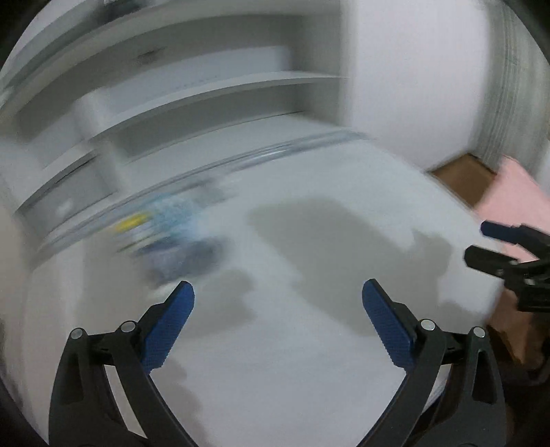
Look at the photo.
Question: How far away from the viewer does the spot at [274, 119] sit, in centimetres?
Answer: Roughly 47.5 cm

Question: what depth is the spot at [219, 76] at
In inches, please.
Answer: Roughly 14.4 in

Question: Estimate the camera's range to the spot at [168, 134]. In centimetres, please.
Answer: Roughly 39.9 cm

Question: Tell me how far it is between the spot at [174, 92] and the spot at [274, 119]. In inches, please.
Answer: Roughly 9.8 in

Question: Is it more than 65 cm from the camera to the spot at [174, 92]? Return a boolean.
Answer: False

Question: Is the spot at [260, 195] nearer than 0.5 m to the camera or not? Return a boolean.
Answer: True

